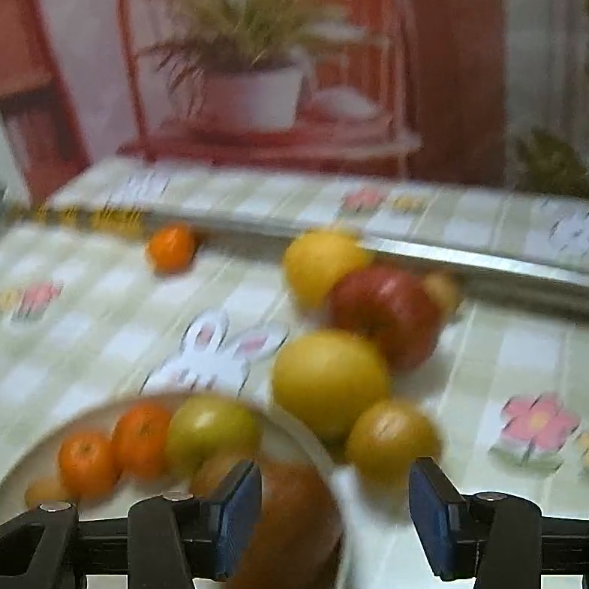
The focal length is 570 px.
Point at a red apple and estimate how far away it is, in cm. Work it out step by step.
Location: (383, 305)
Endpoints: (343, 277), (435, 345)
Size in the image = √((435 - 343)² + (345 - 277)²) = 114 px
Physical size ≈ 6.3 cm
Distance from the camera = focal length · physical size / size in the image = 570 · 6.3 / 114 = 31.5 cm
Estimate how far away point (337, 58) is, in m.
0.623
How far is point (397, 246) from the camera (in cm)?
37.8
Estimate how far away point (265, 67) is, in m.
0.654
